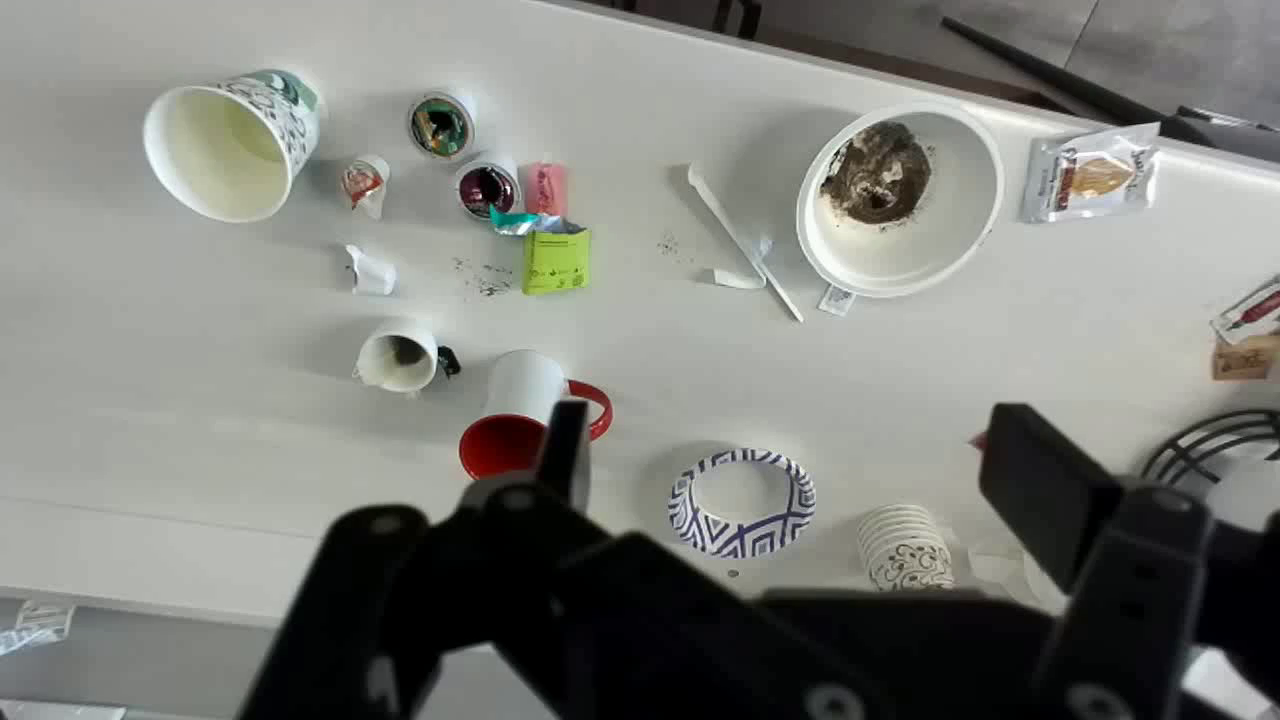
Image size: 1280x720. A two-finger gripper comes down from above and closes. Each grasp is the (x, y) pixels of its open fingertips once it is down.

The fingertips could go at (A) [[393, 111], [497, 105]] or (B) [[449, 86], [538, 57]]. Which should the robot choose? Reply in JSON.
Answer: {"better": "A", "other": "finger_hits_object"}

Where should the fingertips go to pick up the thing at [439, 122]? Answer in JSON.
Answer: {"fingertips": [[396, 126], [498, 112]]}

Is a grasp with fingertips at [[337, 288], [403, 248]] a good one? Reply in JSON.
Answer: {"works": true}

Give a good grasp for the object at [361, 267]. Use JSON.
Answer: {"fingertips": [[332, 268], [419, 267]]}

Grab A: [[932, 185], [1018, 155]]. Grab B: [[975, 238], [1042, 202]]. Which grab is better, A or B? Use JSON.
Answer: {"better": "A", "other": "finger_hits_object"}

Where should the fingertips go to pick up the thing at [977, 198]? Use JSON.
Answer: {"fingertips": [[856, 297], [868, 240]]}

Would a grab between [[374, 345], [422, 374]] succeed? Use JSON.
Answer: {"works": false, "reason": "too_narrow"}

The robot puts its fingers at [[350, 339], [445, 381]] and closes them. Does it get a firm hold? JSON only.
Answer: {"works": true}

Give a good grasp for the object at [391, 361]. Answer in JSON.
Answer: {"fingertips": [[359, 330], [447, 369]]}

